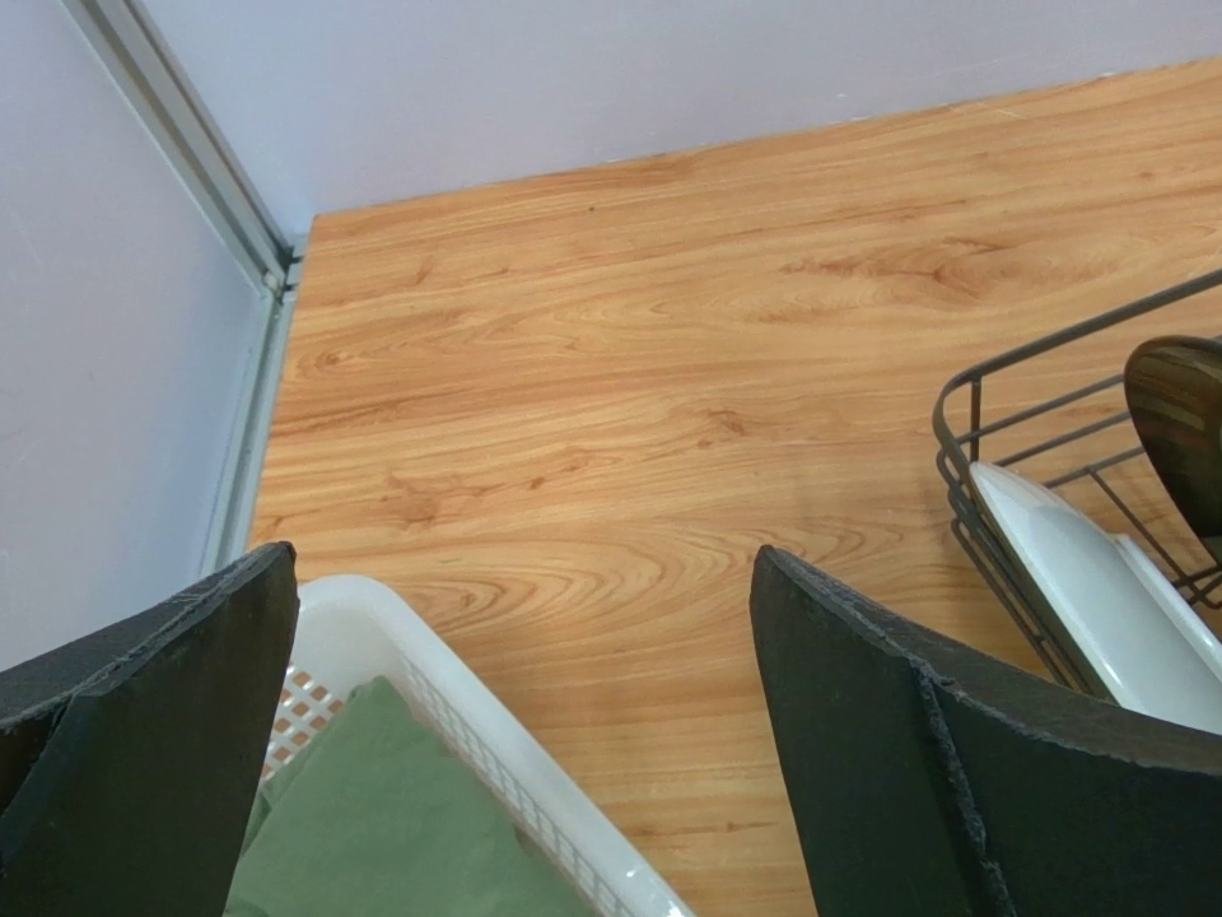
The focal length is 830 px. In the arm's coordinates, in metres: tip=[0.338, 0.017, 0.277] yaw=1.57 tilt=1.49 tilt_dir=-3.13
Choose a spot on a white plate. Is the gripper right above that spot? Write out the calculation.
White plate: pixel (1162, 664)
Going straight down, the gripper lands at: (660, 848)
Offset right in the picture ≈ 0.143 m
Offset up in the picture ≈ 0.008 m
Picture right, in the arm's axes = (cos(yaw), sin(yaw)) = (cos(1.57), sin(1.57)) = (0.001, 1.000)
Picture up, in the arm's axes = (-sin(yaw), cos(yaw)) = (-1.000, 0.001)
Move = offset right × picture right + offset up × picture up = 0.143 × (0.001, 1.000) + 0.008 × (-1.000, 0.001) = (-0.008, 0.143) m
Goal = tip + move = (0.338, 0.017) + (-0.008, 0.143) = (0.330, 0.160) m
Length of the move = √((-0.008)² + 0.143²) = 0.143 m
Lined up (within 0.02 m)? 0.143 ≥ 0.02, so no
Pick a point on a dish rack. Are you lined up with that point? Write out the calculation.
Dish rack: pixel (1060, 437)
Going straight down, the gripper lands at: (660, 848)
Offset right in the picture ≈ 0.205 m
Offset up in the picture ≈ 0.163 m
Picture right, in the arm's axes = (cos(yaw), sin(yaw)) = (cos(1.57), sin(1.57)) = (0.001, 1.000)
Picture up, in the arm's axes = (-sin(yaw), cos(yaw)) = (-1.000, 0.001)
Move = offset right × picture right + offset up × picture up = 0.205 × (0.001, 1.000) + 0.163 × (-1.000, 0.001) = (-0.163, 0.205) m
Goal = tip + move = (0.338, 0.017) + (-0.163, 0.205) = (0.175, 0.222) m
Length of the move = √((-0.163)² + 0.205²) = 0.262 m
Lined up (within 0.02 m)? 0.262 ≥ 0.02, so no
